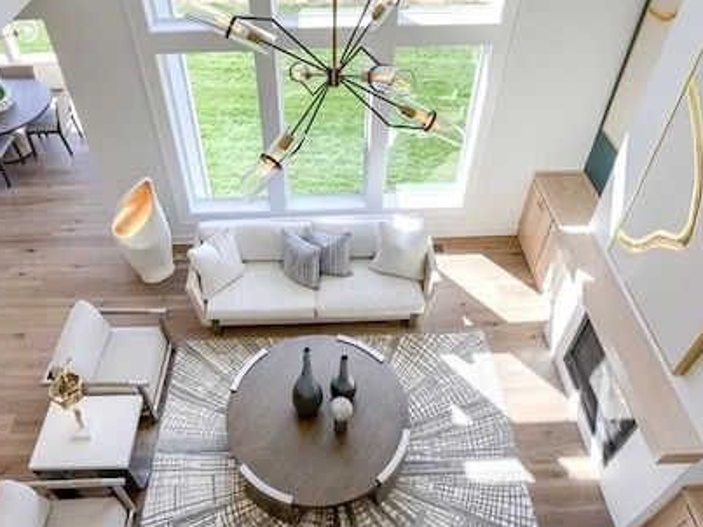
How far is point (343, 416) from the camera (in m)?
3.629
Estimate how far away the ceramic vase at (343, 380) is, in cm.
382.2
